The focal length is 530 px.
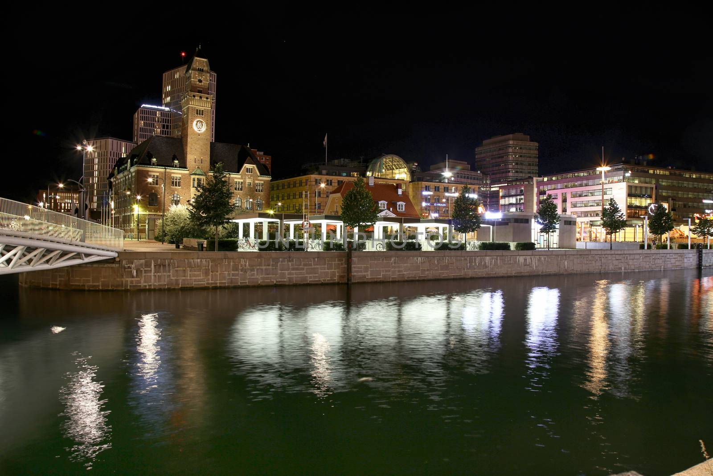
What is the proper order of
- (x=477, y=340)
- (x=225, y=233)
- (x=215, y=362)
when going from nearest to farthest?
(x=215, y=362), (x=477, y=340), (x=225, y=233)

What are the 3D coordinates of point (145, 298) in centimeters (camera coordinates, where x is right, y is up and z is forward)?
(-1310, -373, 3281)

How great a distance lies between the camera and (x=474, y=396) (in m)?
14.9

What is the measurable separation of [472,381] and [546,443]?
4.79 metres

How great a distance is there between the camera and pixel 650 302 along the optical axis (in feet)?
118

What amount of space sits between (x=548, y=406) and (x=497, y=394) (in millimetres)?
1495

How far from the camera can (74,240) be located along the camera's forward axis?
2819cm

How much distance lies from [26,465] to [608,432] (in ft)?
41.1

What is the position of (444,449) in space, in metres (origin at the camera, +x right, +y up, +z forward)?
(1.90, -4.53, 11.34)

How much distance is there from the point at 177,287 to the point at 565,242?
2427 inches

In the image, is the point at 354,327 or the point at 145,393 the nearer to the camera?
the point at 145,393

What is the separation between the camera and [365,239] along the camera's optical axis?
55.0 m

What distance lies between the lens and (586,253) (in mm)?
60031

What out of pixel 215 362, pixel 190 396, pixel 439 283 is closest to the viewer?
pixel 190 396

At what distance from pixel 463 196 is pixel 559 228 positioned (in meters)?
24.2

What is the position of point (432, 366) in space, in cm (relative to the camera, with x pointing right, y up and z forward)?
(261, -440, 1812)

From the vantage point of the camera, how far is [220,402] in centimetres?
1421

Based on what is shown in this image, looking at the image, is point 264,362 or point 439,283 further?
point 439,283

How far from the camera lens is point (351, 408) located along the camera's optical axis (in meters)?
13.8

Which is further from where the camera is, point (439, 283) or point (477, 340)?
point (439, 283)

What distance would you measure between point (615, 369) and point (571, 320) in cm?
1067

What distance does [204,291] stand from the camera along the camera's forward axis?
36531 mm

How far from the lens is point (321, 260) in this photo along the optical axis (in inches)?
1654
